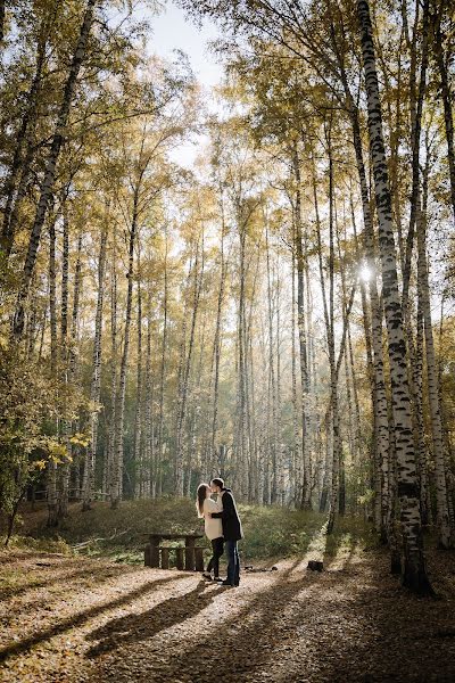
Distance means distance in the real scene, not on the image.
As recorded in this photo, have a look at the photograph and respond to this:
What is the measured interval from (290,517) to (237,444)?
6360 millimetres

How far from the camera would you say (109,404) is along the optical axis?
3212 cm

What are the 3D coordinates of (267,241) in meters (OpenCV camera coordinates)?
(1.91, -4.71, 21.58)

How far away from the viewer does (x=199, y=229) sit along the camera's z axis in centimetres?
2219

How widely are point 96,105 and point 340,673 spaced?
11.5 metres

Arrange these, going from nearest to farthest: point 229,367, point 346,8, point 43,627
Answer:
1. point 43,627
2. point 346,8
3. point 229,367

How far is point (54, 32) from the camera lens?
1011cm

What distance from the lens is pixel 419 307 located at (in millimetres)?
12031

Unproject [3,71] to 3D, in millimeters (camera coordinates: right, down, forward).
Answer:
(-4663, -5636, 9516)

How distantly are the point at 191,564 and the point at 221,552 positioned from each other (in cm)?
231

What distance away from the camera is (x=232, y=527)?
7508 mm

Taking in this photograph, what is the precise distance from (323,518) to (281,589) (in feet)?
27.9

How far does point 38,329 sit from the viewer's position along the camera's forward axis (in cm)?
2077

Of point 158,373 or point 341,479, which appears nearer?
point 341,479

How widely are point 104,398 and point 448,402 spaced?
22.6m

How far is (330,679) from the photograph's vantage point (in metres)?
3.63

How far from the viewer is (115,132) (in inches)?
548

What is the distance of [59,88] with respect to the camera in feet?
33.9

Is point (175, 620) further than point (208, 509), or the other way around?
point (208, 509)

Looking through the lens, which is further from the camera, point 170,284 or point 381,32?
point 170,284

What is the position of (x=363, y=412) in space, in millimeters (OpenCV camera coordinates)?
(7176, 3753, 24078)

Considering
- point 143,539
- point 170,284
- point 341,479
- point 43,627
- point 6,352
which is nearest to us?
point 43,627

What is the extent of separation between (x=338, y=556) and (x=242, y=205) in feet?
46.5
